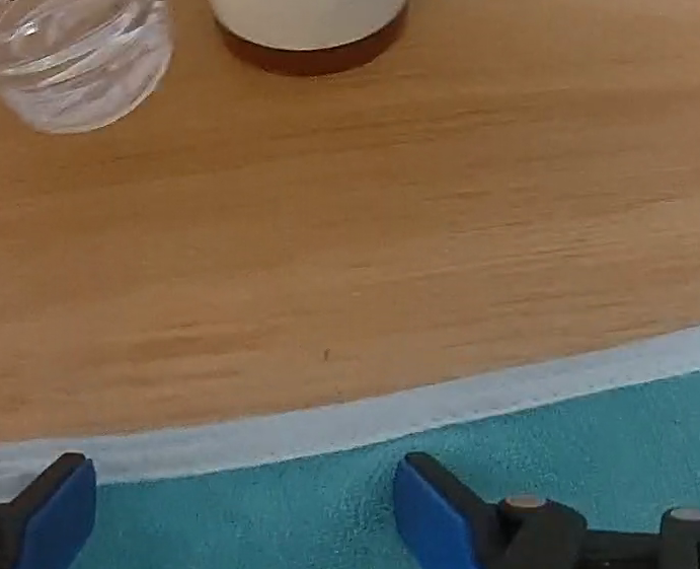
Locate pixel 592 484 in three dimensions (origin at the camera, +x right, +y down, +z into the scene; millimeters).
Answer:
(54, 44, 157)

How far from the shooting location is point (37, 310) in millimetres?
185

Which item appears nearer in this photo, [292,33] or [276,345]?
[276,345]

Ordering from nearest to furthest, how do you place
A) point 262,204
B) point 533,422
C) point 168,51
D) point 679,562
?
point 679,562 → point 533,422 → point 262,204 → point 168,51

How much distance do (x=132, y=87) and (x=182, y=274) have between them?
2.72 inches

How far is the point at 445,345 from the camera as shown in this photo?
17.7cm

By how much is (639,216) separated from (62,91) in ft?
0.558

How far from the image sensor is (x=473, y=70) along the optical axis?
8.53 inches

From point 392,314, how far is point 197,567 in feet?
0.243

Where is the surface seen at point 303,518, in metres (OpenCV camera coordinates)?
(-0.009, 0.050, 0.157)

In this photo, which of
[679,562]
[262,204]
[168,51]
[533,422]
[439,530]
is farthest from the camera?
[168,51]

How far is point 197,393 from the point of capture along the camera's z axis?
0.173 metres

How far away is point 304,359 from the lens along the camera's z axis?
0.177 m

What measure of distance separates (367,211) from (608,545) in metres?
0.118

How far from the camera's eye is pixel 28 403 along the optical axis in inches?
6.81

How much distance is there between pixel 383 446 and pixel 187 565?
0.164 ft

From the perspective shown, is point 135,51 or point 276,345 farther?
point 135,51

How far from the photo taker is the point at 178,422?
0.170 metres

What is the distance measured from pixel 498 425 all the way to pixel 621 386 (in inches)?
1.23

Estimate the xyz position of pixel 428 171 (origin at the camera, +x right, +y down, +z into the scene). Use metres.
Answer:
(0.021, -0.030, 0.200)

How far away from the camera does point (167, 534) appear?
156mm

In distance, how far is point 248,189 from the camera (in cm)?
20.0
